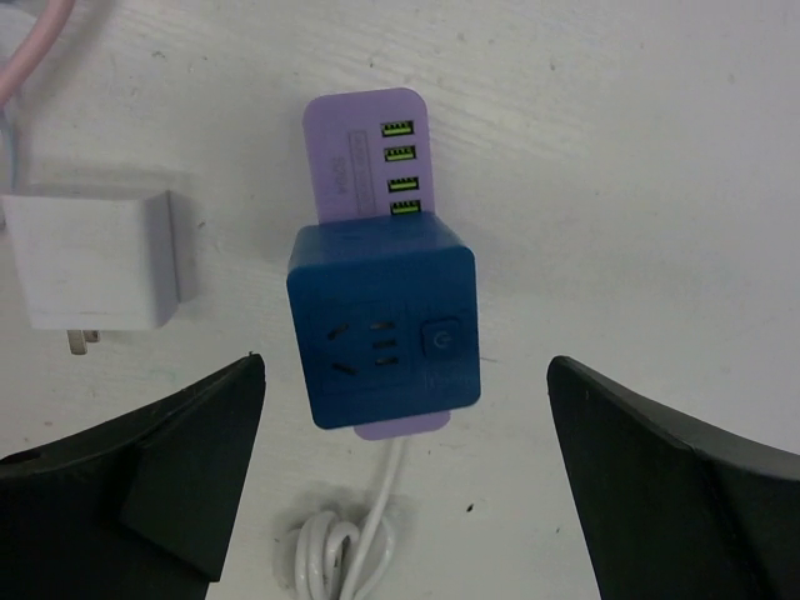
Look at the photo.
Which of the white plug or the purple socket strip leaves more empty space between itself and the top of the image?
The white plug.
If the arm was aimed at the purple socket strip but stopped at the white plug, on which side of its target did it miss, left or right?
Left.
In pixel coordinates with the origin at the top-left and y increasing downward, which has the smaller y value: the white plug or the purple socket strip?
The purple socket strip.
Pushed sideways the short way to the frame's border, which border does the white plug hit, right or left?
Left.
